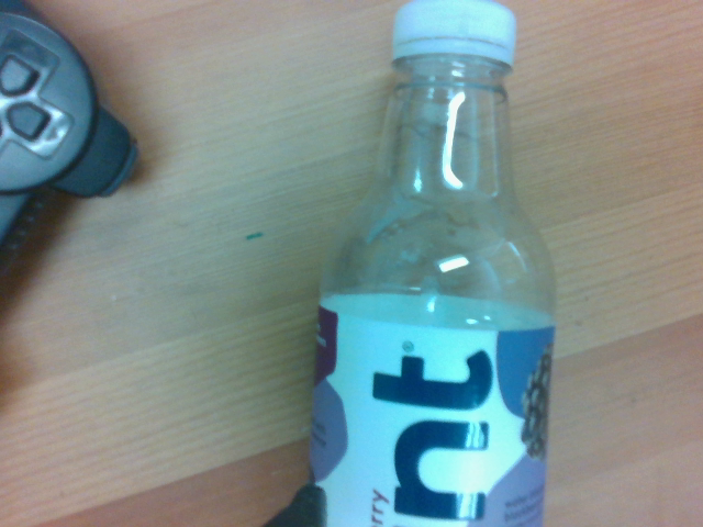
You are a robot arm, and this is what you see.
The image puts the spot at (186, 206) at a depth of 192 mm.
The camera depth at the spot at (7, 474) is 188 mm.
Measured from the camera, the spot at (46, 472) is 189 mm away.
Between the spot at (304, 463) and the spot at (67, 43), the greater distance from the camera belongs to the spot at (304, 463).
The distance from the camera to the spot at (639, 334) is 209 mm.
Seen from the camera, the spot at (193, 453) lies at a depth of 195 mm.
